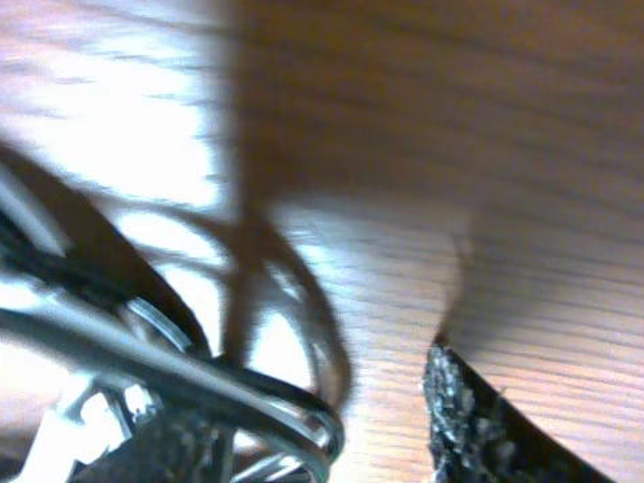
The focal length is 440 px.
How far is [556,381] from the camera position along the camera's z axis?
3.90 inches

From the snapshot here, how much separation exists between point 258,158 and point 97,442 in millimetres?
81

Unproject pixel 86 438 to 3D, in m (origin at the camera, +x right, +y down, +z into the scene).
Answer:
(-0.056, 0.047, 0.102)

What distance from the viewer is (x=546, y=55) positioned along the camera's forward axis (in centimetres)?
6.1

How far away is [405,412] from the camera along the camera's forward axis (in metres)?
0.105

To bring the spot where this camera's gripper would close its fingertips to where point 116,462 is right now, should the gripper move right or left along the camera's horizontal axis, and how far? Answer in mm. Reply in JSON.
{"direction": "left", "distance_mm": 28}

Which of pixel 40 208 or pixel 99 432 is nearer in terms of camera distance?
pixel 40 208

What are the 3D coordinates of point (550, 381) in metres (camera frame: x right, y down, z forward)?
(0.052, 0.032, 0.099)

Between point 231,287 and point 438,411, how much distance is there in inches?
1.75

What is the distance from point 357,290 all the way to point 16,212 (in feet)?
0.203

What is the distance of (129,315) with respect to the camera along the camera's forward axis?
0.085 meters

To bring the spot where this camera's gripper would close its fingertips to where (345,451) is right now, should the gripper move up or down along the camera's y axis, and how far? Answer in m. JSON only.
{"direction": "down", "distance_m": 0.021}

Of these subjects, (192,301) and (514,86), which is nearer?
(514,86)

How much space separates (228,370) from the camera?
3.74 inches

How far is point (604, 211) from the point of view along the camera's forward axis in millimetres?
74

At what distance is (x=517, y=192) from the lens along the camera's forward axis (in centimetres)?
7.2

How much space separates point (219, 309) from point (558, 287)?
6.7cm

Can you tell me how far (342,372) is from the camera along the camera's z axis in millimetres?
99

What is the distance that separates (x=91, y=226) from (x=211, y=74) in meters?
0.035

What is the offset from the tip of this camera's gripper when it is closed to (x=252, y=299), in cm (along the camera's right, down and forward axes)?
(-1.3, -2.3, -0.8)

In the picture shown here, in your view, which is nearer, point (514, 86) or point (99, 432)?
point (514, 86)

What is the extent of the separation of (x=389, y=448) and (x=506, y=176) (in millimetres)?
78

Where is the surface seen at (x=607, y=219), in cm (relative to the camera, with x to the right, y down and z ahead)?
(4.9, -0.4, 7.5)

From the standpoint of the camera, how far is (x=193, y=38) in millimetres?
60

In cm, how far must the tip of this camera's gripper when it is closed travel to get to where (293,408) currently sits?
1.2
